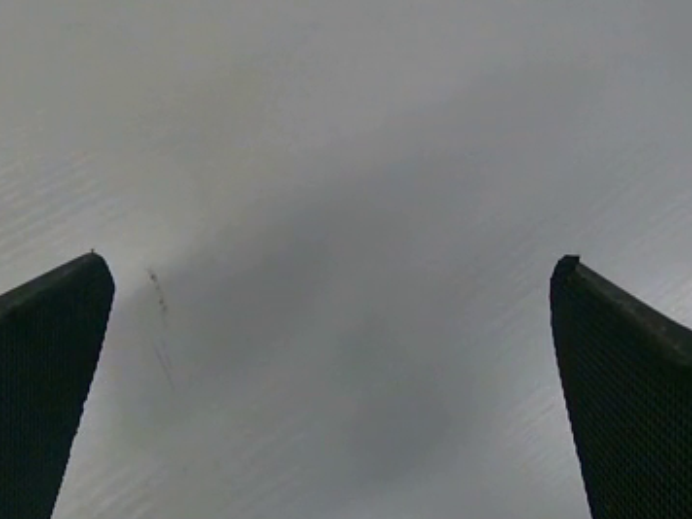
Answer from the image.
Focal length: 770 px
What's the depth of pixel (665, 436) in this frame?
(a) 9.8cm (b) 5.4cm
(a) 9.8cm
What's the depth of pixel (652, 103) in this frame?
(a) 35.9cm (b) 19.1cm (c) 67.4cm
(a) 35.9cm
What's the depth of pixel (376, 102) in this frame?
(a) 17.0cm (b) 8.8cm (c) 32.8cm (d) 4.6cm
(c) 32.8cm
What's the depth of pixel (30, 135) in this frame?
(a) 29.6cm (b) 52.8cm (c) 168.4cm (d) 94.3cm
(a) 29.6cm
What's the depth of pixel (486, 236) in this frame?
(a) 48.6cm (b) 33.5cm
(b) 33.5cm
